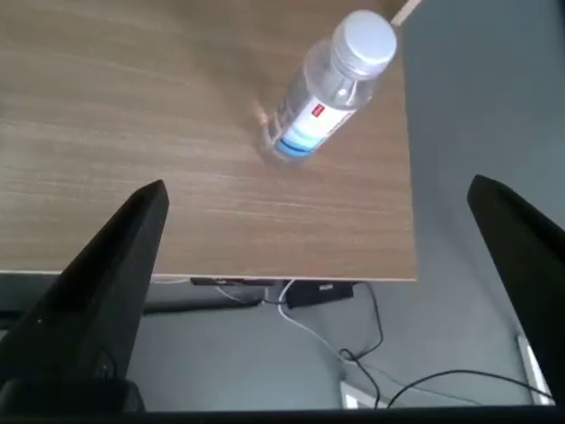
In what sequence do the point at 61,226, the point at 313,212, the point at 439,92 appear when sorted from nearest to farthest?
the point at 61,226 < the point at 313,212 < the point at 439,92

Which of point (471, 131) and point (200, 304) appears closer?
point (200, 304)

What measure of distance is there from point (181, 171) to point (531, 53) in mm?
1986

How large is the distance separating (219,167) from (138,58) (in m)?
0.138

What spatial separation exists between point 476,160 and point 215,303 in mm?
1154

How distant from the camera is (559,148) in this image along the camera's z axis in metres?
1.646

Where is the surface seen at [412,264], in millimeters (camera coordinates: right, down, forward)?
(149, 60, 437)

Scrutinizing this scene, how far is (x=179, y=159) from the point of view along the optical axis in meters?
0.380

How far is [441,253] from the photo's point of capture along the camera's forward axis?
1.376m

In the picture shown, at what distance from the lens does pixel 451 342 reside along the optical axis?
130.1 cm

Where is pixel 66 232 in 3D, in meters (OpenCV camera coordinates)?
(-0.193, 0.018, 0.338)

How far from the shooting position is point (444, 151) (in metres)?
1.473

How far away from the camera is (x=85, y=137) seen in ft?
1.173

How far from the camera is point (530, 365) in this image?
1.357 metres

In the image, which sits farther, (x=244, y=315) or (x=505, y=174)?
(x=505, y=174)

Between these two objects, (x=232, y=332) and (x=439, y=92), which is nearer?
(x=232, y=332)

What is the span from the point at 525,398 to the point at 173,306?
1273mm

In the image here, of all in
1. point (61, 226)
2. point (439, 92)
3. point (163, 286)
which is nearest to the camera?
point (61, 226)

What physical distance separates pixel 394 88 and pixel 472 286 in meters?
1.146

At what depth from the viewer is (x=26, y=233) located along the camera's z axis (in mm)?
329

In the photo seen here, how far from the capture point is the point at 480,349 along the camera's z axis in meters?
1.333

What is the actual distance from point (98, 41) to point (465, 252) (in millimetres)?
1383

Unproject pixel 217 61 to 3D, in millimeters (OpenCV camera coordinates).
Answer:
(-71, -162, 409)
